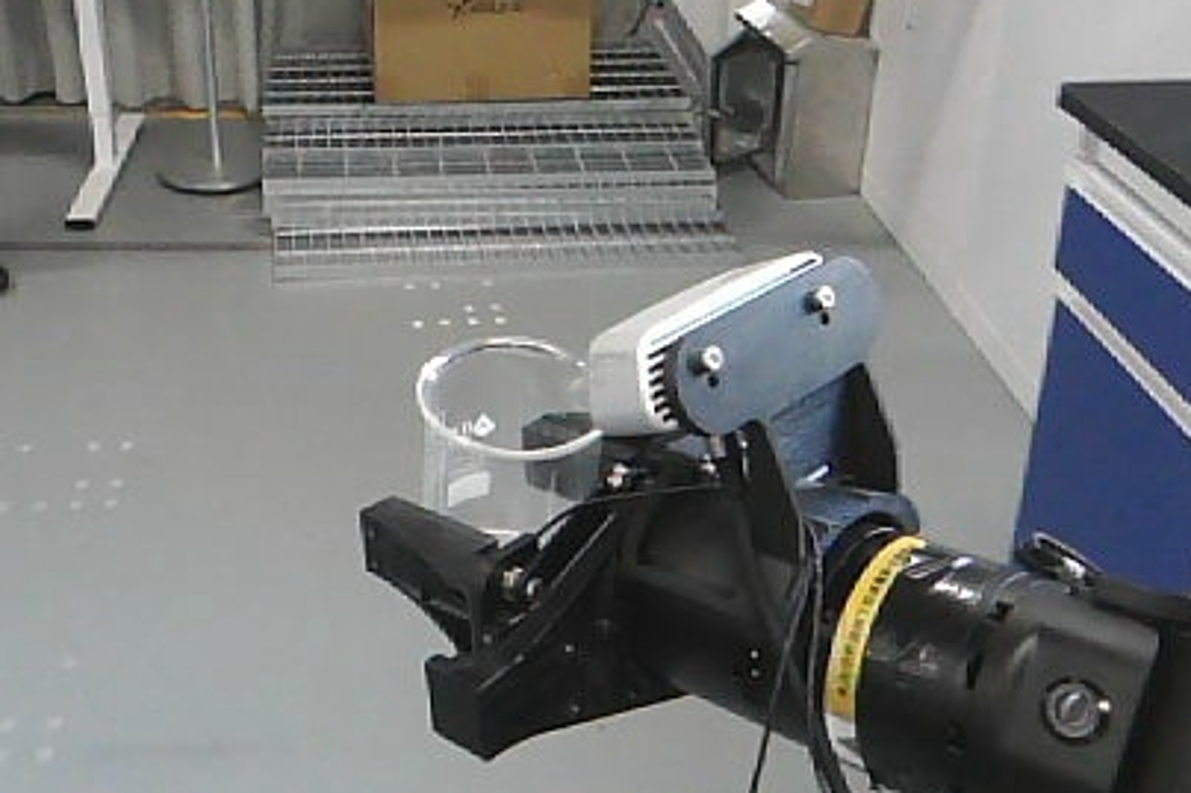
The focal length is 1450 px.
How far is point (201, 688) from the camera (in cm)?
190.8
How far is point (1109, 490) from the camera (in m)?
1.631
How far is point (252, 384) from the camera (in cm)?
250.8
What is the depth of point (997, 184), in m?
2.616
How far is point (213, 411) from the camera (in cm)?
254.0
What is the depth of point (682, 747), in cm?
180.9
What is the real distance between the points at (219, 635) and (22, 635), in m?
0.267
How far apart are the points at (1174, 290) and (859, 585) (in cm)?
129.8
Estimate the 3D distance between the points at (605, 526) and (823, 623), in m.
0.065
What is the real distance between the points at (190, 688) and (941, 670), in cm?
170.4
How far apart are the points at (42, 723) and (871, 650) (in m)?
1.710
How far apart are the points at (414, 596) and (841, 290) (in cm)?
15.0
